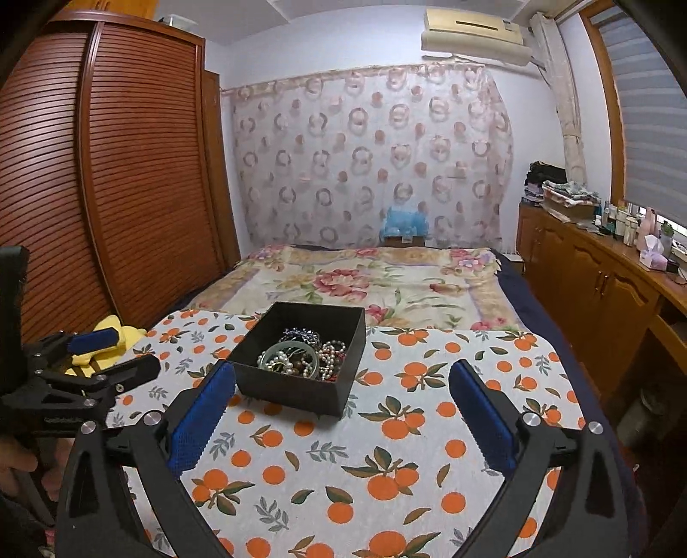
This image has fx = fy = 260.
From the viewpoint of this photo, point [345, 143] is 186.2 cm away.
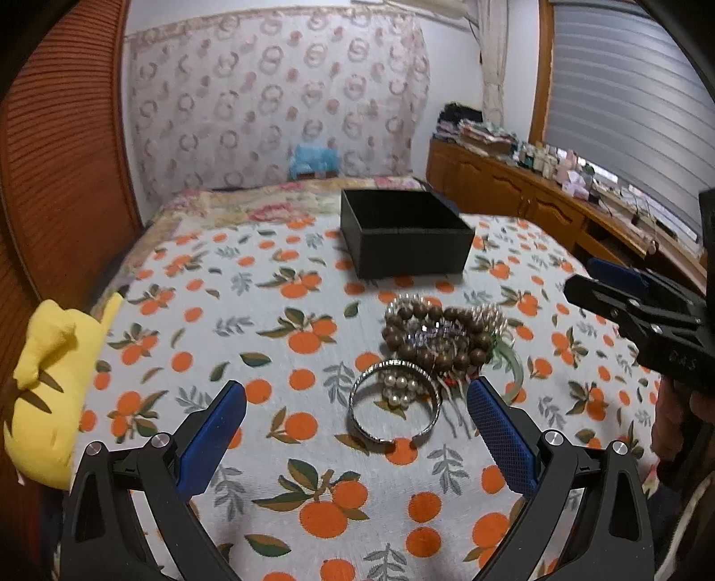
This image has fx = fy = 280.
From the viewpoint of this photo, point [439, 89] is 170.8 cm away.
